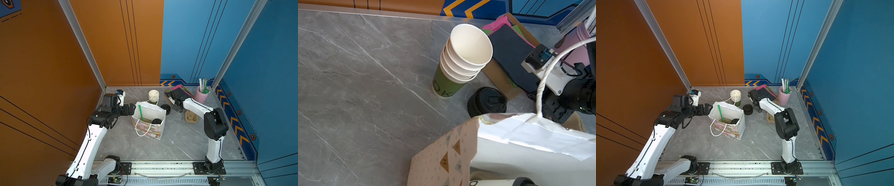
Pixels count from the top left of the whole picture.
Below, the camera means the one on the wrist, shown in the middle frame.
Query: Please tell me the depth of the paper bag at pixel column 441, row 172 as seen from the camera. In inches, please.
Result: The depth is 6.3 inches.
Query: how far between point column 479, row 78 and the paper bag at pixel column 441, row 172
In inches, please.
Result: Somewhere around 15.7 inches.
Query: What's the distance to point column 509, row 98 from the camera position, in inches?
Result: Its depth is about 20.7 inches.
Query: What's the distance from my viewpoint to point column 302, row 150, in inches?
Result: Close to 11.0 inches.
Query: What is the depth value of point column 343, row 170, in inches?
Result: Looks like 11.5 inches.
